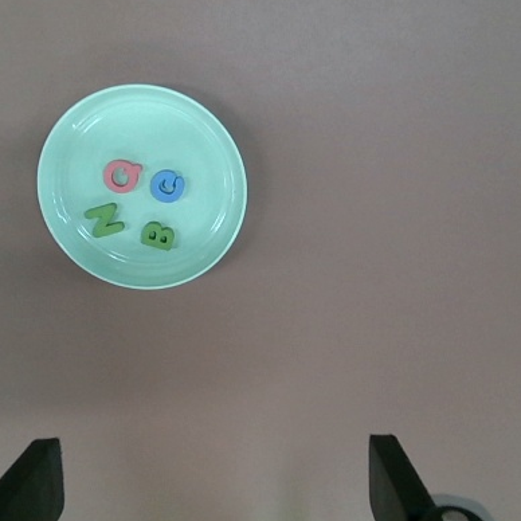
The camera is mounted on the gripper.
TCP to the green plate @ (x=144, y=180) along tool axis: 36.4 cm.
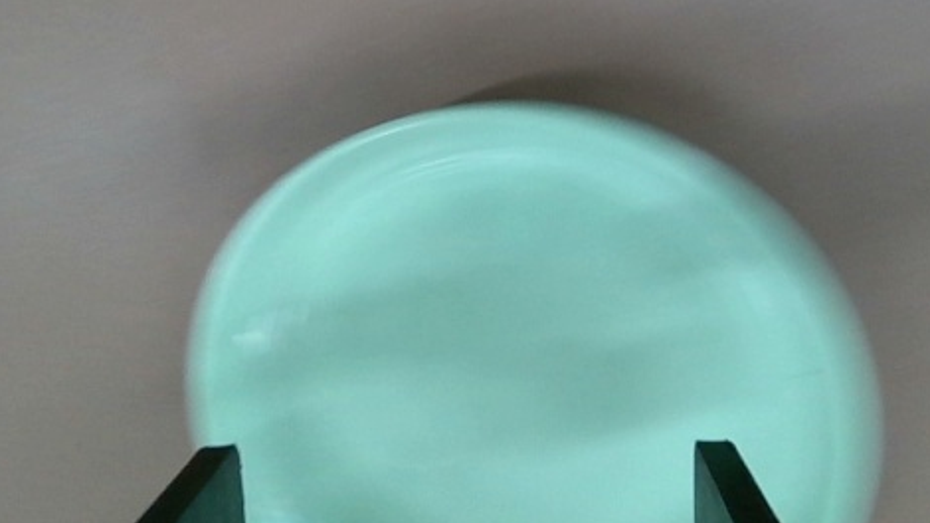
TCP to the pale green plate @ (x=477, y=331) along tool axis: 8.1 cm.
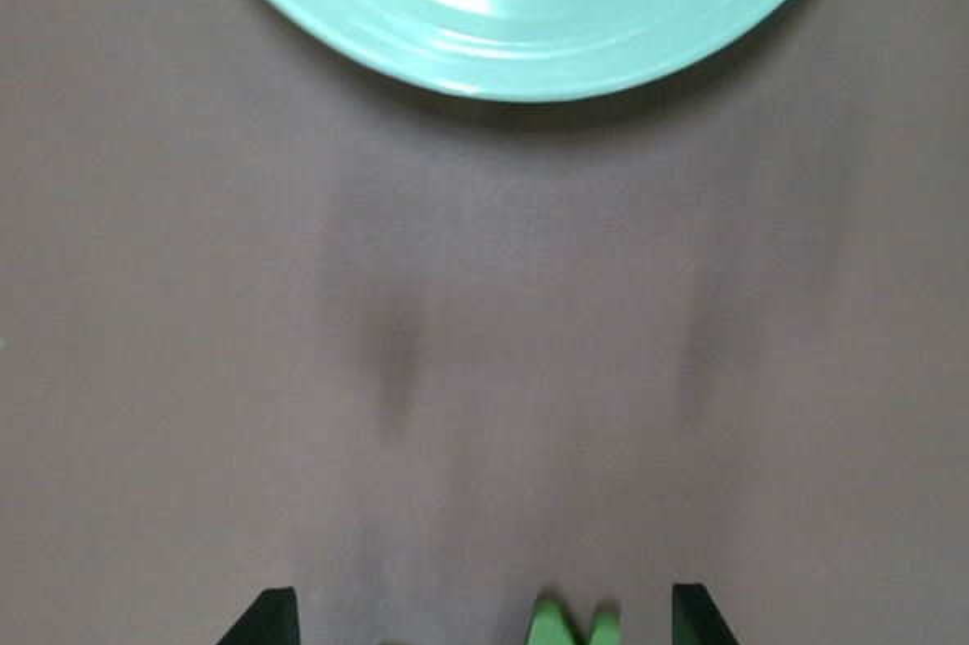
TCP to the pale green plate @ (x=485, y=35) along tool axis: 2.8 cm.
